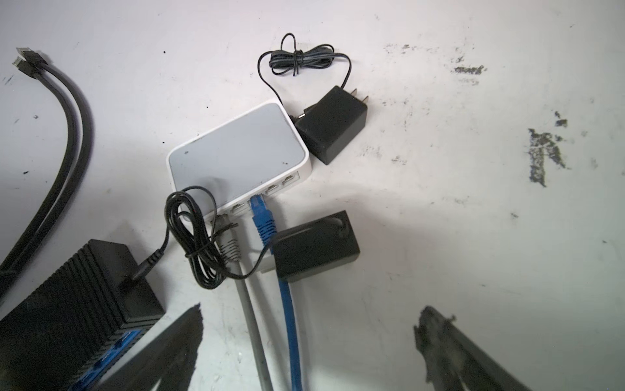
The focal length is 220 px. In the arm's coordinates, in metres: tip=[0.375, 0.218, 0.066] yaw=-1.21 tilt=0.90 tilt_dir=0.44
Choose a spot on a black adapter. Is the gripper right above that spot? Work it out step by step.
Black adapter: pixel (322, 247)
Spot straight below the gripper: (317, 311)
Offset right in the image ~ 0.007 m
Offset up in the image ~ 0.032 m
Image right, in the arm's axes = (cos(yaw), sin(yaw)) = (cos(-1.21), sin(-1.21)) = (0.353, -0.936)
Image up, in the arm's axes = (-sin(yaw), cos(yaw)) = (0.936, 0.353)
Move = offset right * image right + offset up * image up = 0.007 * (0.353, -0.936) + 0.032 * (0.936, 0.353) = (0.032, 0.005) m
Goal = tip + move = (0.375, 0.218) + (0.032, 0.005) = (0.407, 0.223) m
Length of the move = sqrt(0.032**2 + 0.005**2) = 0.032 m
Lined up (within 0.02 m)? 0.032 >= 0.02, so no
